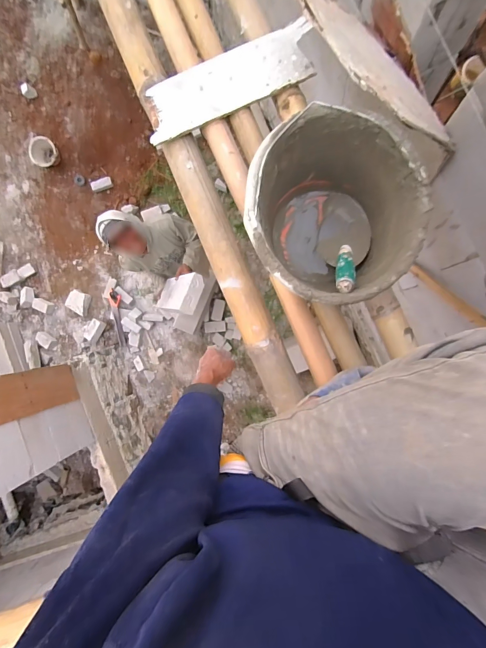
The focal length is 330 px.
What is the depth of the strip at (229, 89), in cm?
69.8
